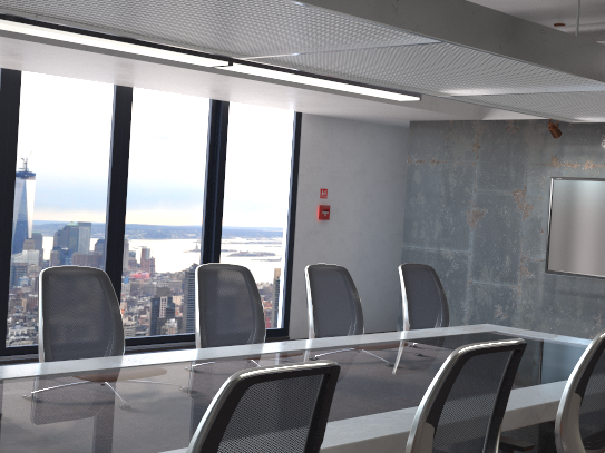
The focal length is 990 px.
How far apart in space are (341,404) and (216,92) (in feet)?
18.6

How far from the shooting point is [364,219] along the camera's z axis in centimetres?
1191

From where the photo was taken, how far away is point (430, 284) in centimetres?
730

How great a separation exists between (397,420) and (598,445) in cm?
89

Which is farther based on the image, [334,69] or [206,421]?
[334,69]

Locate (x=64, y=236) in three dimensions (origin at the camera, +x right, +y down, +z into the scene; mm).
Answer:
(-2179, 89, 9246)

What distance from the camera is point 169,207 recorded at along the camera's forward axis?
10.0 m

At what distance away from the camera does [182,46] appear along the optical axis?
4809mm

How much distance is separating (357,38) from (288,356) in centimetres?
186

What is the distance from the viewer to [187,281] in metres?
10.3

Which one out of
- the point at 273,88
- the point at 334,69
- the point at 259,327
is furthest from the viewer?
the point at 273,88

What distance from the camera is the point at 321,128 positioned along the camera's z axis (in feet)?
37.1

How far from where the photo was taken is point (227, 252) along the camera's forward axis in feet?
34.5

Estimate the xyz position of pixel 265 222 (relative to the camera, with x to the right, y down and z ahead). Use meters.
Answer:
(-0.40, -0.05, 10.85)

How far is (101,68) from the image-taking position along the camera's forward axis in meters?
8.03

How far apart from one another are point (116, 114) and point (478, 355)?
6774mm

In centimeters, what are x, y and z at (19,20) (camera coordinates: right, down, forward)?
(-156, -114, 555)

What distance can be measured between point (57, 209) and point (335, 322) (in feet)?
12.1

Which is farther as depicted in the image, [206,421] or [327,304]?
[327,304]

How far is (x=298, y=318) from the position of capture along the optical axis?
11.2m

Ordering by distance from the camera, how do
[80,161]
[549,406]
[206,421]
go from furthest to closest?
[80,161]
[549,406]
[206,421]

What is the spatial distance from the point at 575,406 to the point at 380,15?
174 centimetres

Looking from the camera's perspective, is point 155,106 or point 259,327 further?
point 155,106
